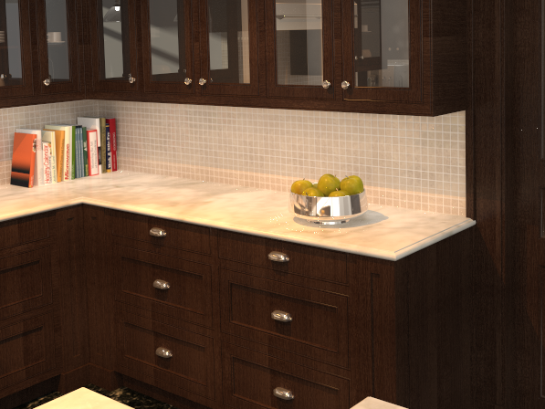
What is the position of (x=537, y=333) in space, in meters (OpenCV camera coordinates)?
(1.03, 0.49, 3.28)

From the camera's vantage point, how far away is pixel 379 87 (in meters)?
3.07

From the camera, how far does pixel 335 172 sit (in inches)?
143

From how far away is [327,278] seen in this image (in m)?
3.01

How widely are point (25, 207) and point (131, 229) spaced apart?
0.49 m

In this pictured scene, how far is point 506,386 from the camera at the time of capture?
10.9 feet

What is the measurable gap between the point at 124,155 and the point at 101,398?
2.89 metres

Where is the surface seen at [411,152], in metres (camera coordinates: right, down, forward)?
(0.58, -0.22, 3.38)

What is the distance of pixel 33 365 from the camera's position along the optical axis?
3.75 meters

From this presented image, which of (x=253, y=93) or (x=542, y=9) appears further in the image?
(x=253, y=93)

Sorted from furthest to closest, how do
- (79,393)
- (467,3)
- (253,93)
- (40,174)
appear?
(40,174)
(253,93)
(467,3)
(79,393)

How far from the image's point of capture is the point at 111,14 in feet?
13.0

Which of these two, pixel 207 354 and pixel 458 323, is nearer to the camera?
pixel 458 323

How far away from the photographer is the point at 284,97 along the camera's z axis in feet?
11.0

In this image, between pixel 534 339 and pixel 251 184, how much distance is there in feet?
4.74

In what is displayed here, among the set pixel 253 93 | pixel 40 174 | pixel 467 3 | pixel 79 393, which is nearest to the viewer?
pixel 79 393

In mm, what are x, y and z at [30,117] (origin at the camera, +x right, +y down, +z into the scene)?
(-1296, -463, 4248)

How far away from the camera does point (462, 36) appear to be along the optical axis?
3.08 m

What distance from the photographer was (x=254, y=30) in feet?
11.1

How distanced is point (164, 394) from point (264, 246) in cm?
104

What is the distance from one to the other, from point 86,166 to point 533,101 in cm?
238

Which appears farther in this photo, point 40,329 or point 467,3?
point 40,329

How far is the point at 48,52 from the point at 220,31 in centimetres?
98
